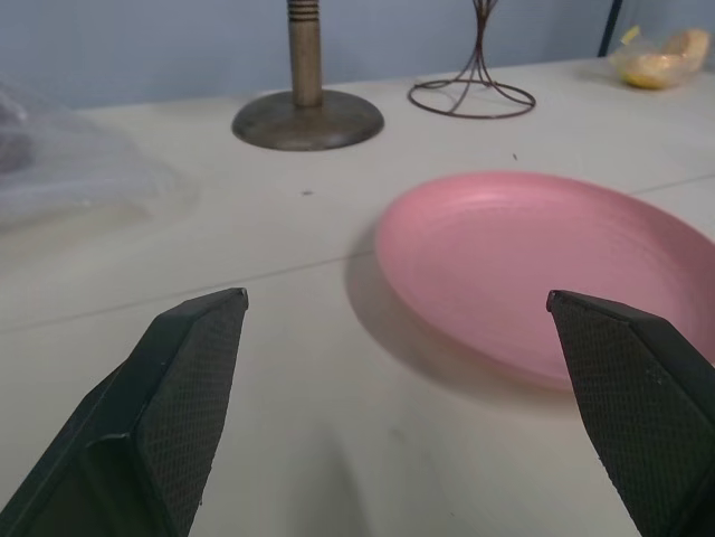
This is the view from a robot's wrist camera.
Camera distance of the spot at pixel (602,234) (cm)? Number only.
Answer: 28.8
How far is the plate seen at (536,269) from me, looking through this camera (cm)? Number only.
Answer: 26.2
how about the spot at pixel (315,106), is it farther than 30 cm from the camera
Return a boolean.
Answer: true
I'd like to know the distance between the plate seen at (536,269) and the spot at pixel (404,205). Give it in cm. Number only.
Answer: 9.0
